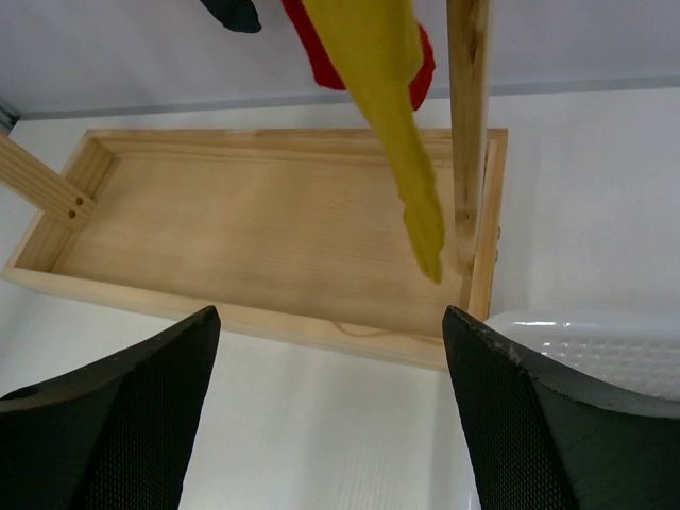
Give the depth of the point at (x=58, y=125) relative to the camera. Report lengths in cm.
71.7 centimeters

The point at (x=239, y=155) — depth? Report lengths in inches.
21.2 inches

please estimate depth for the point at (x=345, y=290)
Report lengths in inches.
16.8 inches

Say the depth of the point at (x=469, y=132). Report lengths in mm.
229 millimeters

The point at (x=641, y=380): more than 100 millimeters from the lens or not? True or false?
True

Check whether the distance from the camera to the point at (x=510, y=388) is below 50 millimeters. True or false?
False

